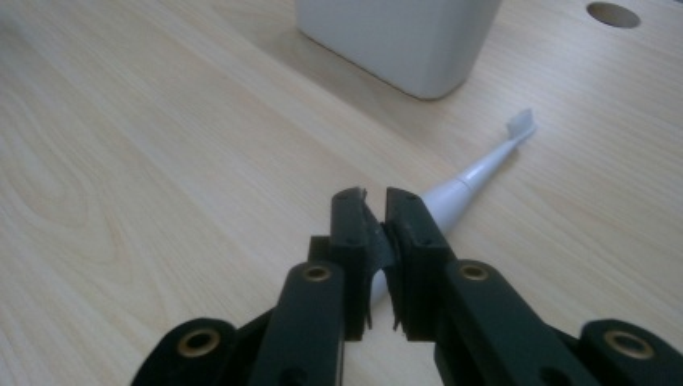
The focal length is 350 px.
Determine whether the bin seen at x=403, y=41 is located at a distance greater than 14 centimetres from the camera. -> yes
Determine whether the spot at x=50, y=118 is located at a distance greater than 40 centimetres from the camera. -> no
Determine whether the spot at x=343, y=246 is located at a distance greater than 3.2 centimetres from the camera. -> yes
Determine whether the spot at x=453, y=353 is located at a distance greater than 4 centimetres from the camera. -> yes
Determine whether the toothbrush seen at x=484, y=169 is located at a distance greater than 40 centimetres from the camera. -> no
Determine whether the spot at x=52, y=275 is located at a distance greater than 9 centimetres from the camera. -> yes
